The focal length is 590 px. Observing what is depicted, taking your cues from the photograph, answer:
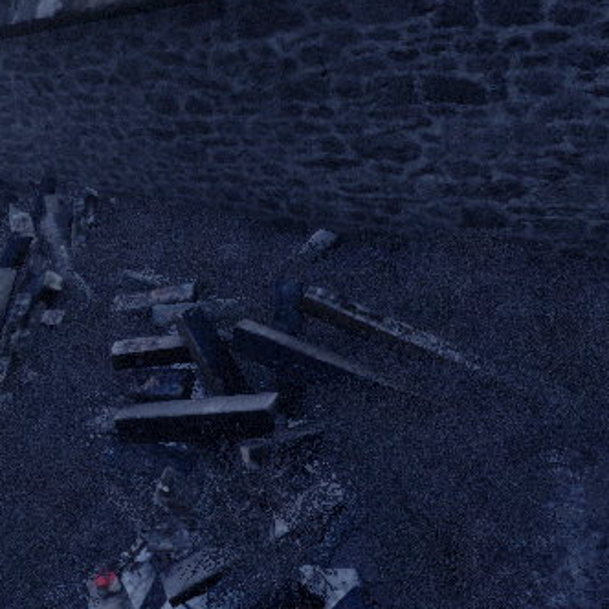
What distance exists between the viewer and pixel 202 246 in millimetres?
6246

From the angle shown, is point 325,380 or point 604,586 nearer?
point 604,586

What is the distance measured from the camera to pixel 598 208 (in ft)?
14.9

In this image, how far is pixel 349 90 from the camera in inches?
179

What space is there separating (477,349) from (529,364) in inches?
14.2

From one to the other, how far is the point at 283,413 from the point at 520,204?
241 centimetres

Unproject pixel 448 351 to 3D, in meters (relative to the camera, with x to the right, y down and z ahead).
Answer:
(0.96, 0.28, 4.47)

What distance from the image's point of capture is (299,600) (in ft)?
12.1

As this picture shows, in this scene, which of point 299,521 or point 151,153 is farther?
point 151,153

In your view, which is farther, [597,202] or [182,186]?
[182,186]

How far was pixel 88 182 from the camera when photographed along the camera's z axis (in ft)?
23.9

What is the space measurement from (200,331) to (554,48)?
317 centimetres

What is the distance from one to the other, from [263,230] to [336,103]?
2.02 meters

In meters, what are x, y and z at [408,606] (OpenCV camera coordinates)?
(0.49, 1.54, 3.59)

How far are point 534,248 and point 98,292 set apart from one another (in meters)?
3.97

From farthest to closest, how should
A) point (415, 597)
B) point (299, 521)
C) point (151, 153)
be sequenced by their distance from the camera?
1. point (151, 153)
2. point (299, 521)
3. point (415, 597)

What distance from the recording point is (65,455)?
15.2ft

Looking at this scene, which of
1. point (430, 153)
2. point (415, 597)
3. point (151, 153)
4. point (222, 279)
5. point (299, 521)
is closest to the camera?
point (415, 597)

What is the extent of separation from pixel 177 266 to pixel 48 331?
1465 millimetres

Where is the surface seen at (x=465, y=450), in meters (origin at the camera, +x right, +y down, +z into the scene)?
(0.89, 0.80, 3.85)

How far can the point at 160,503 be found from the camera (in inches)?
172

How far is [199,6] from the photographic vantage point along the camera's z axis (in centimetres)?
449

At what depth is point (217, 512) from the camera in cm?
401
